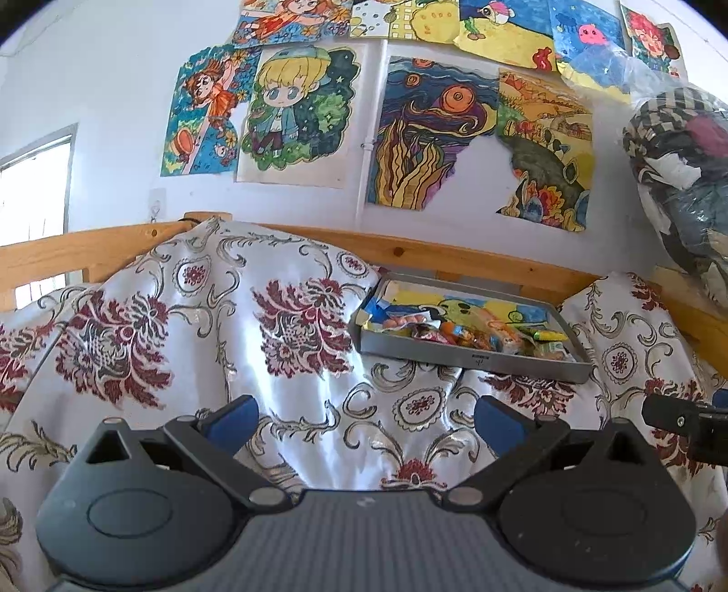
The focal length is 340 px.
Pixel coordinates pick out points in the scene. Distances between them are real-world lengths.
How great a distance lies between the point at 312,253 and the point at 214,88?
22.89 inches

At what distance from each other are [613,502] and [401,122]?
772mm

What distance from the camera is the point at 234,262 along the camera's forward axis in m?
0.46

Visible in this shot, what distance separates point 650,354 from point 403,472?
0.42m

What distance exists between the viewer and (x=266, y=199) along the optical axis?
729 mm

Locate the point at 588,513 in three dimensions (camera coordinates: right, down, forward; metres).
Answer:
(0.042, 0.037, 0.045)

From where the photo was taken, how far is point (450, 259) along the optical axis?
66.9 cm

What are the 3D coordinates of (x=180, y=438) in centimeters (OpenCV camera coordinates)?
(-5.1, 3.3, 7.7)

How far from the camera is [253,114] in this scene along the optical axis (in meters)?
0.68

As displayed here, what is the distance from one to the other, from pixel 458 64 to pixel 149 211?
34.65 inches

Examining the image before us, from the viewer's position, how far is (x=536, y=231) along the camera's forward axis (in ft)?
2.29

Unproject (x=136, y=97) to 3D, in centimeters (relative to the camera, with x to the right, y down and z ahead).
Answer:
(-68.8, -65.4, 66.9)

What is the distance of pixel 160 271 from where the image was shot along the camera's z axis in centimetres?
41.1

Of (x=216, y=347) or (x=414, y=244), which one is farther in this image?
(x=414, y=244)

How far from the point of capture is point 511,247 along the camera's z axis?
0.71 metres

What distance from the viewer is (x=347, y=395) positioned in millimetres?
421

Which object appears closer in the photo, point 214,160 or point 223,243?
point 223,243

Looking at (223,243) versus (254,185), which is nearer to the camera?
(223,243)

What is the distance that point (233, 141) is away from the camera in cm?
69.3

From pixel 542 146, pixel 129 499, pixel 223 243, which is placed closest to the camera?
pixel 129 499

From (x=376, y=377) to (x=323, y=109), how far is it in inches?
23.69

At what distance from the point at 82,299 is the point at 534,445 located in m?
0.44

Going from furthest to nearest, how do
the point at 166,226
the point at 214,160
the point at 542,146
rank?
1. the point at 214,160
2. the point at 542,146
3. the point at 166,226
